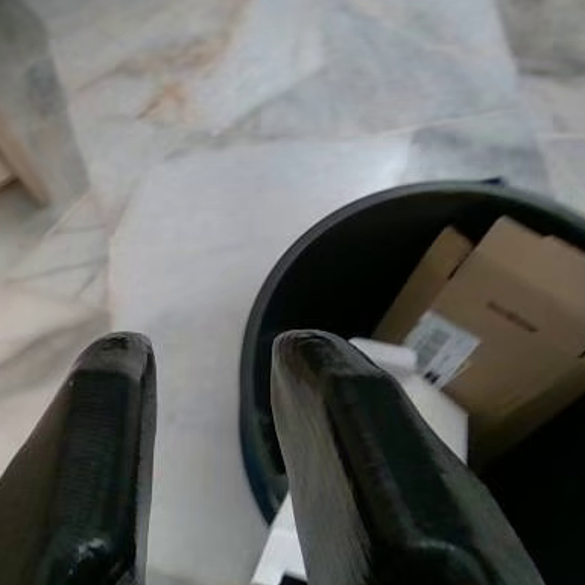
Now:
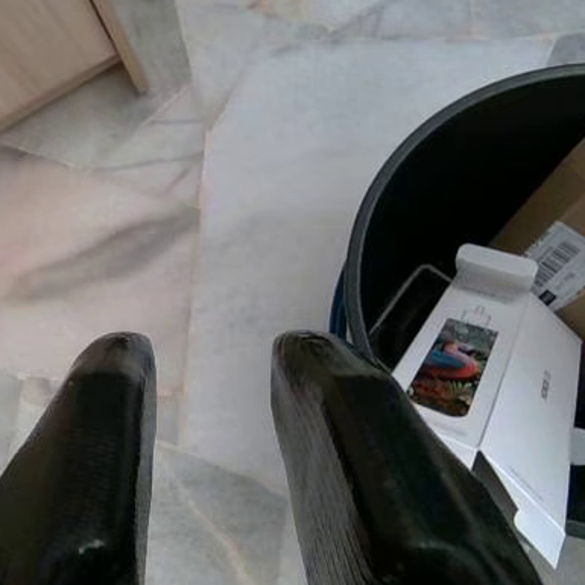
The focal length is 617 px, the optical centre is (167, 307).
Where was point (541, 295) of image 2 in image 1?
[427, 375]
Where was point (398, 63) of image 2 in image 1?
[279, 160]
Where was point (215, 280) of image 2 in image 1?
hidden
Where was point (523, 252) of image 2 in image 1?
[402, 342]
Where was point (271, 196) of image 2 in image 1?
[176, 294]
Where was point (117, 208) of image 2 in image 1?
[30, 318]
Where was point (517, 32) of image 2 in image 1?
[378, 127]
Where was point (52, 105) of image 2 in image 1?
out of view
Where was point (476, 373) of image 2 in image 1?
hidden
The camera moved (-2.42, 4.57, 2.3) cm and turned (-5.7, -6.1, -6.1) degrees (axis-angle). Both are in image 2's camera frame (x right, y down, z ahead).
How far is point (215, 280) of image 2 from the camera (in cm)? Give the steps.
Match in image 1: hidden, so can't triangulate
Depth ≈ 72.5 cm
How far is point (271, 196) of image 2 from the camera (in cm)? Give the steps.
Match in image 1: (176, 294)
Lens distortion: small
Without the rotation = (176, 294) rotated by (5.7, 6.1, 6.1) degrees = (247, 237)
Parallax in y = 237 − 196 = 41 px
Pixels from centre = 237 − 307 = -70 px
Depth = (focal length × move down − pixels from centre × move ahead) ÷ parallax = (617 × 4.57 − (-70) × 2.3) ÷ 41 = (2819.69 − (-161)) ÷ 41 = 2980.69 ÷ 41 = 72.7 cm
